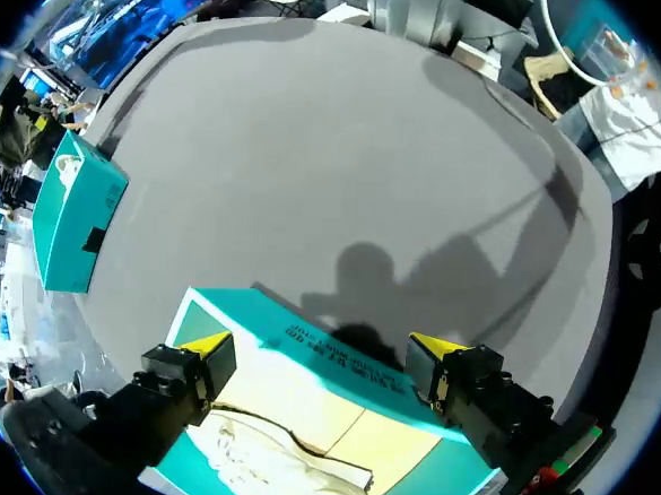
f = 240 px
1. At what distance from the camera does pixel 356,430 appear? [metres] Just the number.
0.263
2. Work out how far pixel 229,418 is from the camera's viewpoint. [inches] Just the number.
9.6
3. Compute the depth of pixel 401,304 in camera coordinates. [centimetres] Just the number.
29.2
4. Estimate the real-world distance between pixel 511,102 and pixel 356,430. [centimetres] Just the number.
67.6
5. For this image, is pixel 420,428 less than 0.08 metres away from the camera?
No
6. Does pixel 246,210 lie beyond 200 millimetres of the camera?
Yes
